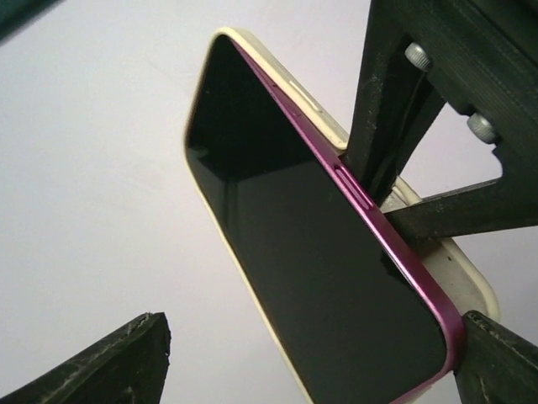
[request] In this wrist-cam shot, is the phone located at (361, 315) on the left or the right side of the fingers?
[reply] I'd say right.
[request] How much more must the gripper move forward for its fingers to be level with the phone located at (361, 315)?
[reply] That'd be 0.012 metres.
